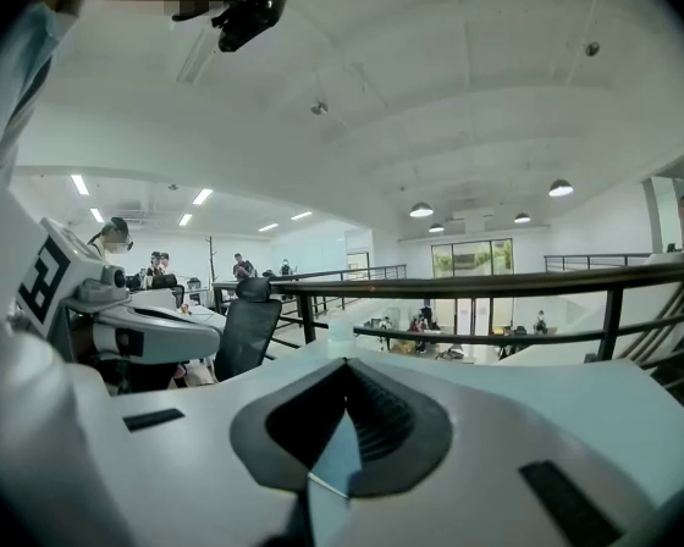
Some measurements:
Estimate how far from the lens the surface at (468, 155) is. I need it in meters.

3.21 m

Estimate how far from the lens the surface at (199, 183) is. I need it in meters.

1.63 m

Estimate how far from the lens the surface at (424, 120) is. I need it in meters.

2.54 m

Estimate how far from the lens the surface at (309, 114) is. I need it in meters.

2.39 m

